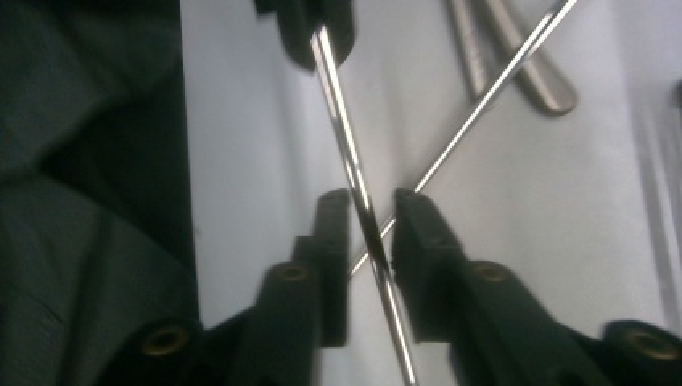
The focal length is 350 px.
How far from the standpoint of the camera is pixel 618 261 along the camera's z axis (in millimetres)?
170

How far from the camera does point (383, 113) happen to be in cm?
17.0

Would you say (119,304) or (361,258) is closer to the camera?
(361,258)

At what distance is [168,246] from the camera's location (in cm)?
21.5

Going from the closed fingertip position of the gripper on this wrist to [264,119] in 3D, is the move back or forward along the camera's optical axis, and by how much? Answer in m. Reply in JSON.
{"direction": "forward", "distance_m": 0.055}

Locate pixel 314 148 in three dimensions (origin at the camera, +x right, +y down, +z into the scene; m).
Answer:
(-0.012, -0.021, 0.167)

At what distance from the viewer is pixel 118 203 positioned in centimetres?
21.2

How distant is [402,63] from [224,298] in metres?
0.141

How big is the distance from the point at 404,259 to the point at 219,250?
0.334ft

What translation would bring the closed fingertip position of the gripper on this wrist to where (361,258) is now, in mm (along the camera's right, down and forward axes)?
(1, 24, 52)

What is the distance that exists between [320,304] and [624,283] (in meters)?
0.177

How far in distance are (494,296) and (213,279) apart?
0.132 meters

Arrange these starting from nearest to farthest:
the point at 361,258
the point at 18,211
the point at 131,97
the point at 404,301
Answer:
1. the point at 404,301
2. the point at 361,258
3. the point at 18,211
4. the point at 131,97

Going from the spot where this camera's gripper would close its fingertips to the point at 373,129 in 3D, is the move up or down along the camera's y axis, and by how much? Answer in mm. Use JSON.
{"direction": "up", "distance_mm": 37}

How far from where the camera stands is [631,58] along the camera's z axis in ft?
0.583

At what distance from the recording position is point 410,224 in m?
0.087

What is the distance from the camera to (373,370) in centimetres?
16.1

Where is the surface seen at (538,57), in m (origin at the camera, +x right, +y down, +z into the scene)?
(0.099, -0.069, 0.175)

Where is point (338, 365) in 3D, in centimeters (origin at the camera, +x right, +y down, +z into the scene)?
(-0.1, 8.0, 16.0)

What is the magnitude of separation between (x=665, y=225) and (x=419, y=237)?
6.70 inches

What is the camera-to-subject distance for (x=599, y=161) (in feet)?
0.568

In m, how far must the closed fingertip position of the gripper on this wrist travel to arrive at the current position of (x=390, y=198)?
0.057

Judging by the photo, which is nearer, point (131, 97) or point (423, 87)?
point (423, 87)

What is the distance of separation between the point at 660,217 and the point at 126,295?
0.289 meters

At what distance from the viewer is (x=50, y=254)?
0.193 metres

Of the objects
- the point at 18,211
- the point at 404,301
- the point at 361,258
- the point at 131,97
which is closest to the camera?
the point at 404,301

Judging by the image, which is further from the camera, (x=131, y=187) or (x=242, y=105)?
(x=131, y=187)
